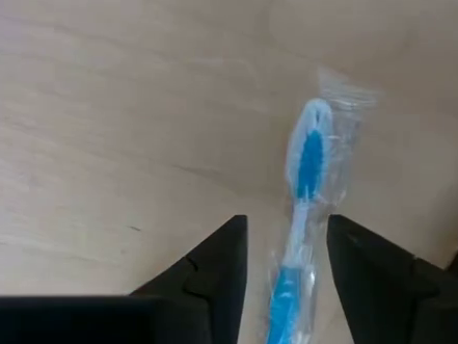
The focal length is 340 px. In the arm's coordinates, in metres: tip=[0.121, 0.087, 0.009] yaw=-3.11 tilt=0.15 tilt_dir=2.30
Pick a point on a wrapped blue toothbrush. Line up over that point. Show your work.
Wrapped blue toothbrush: at (307, 168)
Where the gripper would land: (277, 195)
Error right in the image ~ 0.011 m
Error up in the image ~ 0.011 m
Image right, in the arm's axes = (cos(yaw), sin(yaw)) = (cos(-3.11), sin(-3.11)) = (-1.000, -0.032)
Image up, in the arm's axes = (-sin(yaw), cos(yaw)) = (0.032, -1.000)
Move = error right * image right + error up * image up = 0.011 * (-1.000, -0.032) + 0.011 * (0.032, -1.000) = (-0.011, -0.011) m
Target = tip + move = (0.121, 0.087) + (-0.011, -0.011) = (0.110, 0.076) m
Length of the move = sqrt((-0.011)**2 + (-0.011)**2) = 0.016 m
Lined up to begin with (within 0.02 m)? 0.016 < 0.02, so yes
